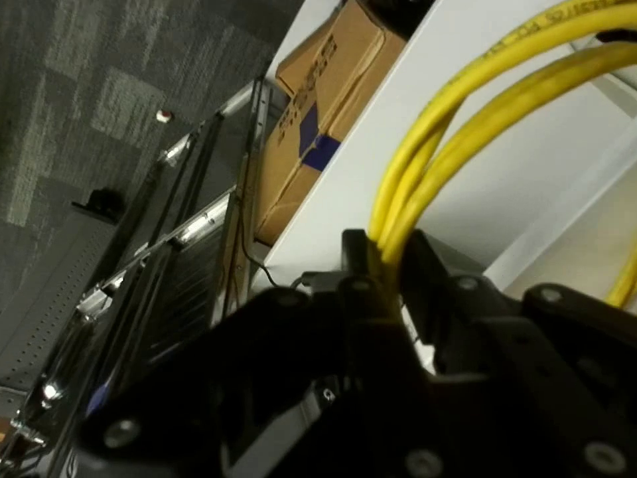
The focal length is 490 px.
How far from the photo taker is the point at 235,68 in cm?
147.4

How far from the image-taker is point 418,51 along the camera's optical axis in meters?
0.494

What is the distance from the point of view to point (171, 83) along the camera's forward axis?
149.7 cm

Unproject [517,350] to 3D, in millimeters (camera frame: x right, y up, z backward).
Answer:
(39, -22, -95)

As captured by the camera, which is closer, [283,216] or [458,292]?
[458,292]

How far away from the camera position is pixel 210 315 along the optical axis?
579mm

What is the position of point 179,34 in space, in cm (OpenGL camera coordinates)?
(-40.8, 60.1, -142.6)

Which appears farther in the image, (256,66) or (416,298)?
(256,66)

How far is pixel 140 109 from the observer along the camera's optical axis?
5.046ft

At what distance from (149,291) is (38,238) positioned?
128.4cm

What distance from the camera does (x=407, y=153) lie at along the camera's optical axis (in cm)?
14.2

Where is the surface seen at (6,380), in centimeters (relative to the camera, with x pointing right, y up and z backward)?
(-66.8, -30.3, -103.3)

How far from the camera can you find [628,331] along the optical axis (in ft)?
0.359

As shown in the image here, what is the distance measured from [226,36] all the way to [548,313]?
1482 millimetres

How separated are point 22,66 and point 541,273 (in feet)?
5.554

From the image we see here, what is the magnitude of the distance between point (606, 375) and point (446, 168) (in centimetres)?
6.3

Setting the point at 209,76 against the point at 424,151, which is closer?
the point at 424,151

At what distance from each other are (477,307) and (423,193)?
3.7cm

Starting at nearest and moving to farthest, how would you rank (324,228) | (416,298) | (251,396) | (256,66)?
(251,396)
(416,298)
(324,228)
(256,66)

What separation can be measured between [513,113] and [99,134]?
1668 millimetres

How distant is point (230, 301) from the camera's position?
632 millimetres

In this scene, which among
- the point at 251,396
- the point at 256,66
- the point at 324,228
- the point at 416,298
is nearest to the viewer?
the point at 251,396

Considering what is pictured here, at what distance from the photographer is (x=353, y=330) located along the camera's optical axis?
0.330ft
